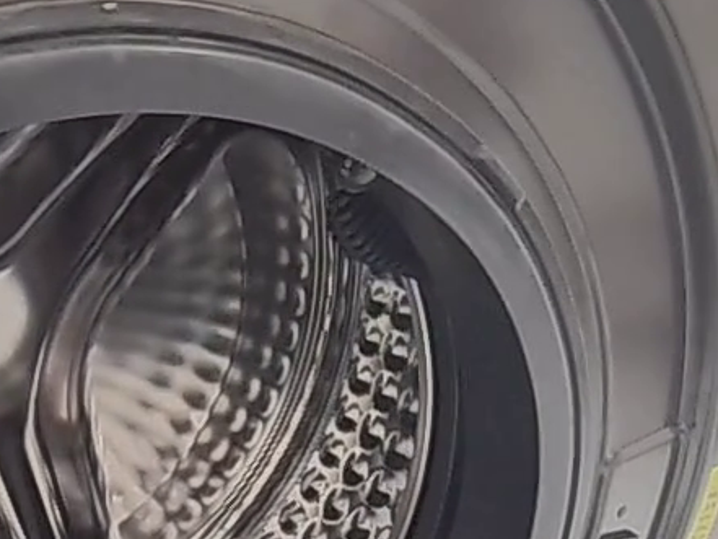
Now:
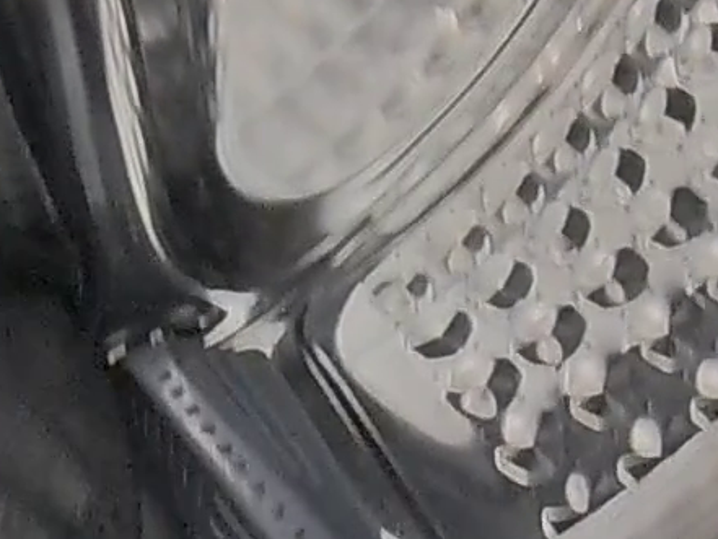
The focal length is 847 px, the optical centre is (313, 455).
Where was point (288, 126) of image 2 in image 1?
[142, 522]
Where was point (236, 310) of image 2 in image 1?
out of view
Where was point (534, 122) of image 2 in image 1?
[273, 501]
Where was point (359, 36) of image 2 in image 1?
[173, 471]
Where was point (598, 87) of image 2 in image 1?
[302, 481]
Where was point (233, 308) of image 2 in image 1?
out of view
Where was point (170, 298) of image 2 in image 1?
out of view
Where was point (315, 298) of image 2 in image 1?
out of view
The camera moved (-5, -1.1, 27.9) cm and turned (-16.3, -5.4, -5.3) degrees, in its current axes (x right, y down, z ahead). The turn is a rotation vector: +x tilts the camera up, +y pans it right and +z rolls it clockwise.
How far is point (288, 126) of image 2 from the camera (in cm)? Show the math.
In image 1: (142, 522)
Lens distortion: too large to triangulate
Depth by eye ~ 28.1 cm
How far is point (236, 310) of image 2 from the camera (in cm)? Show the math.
In image 1: out of view, so can't triangulate
Depth by eye ~ 31.7 cm
